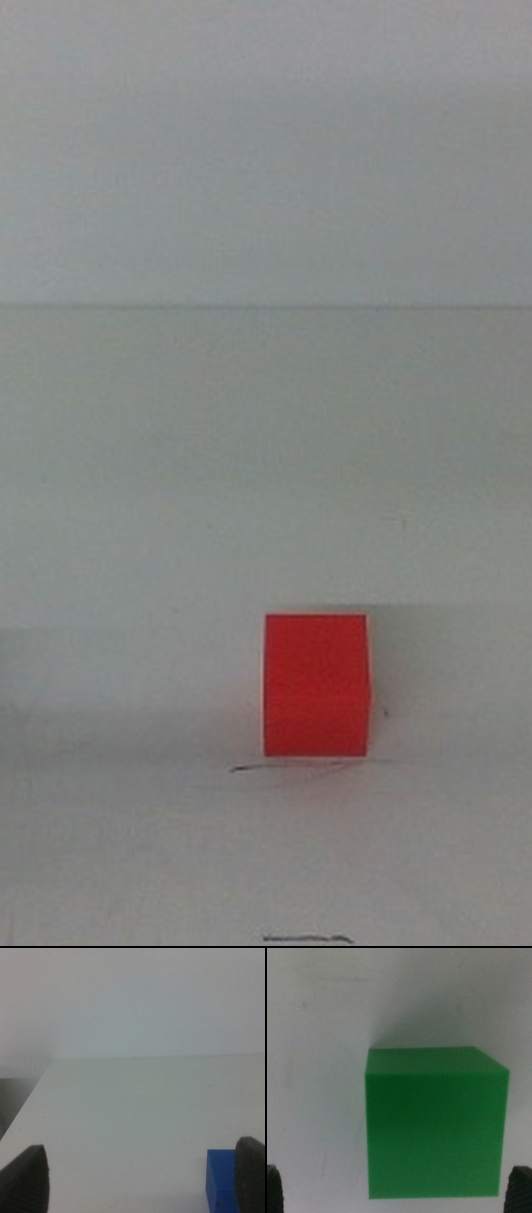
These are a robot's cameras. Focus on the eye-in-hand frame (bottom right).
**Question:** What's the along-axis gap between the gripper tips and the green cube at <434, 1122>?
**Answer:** About 1.9 centimetres, forward only.

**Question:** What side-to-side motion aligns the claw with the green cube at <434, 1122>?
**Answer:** It comes to 1.6 centimetres to the right.

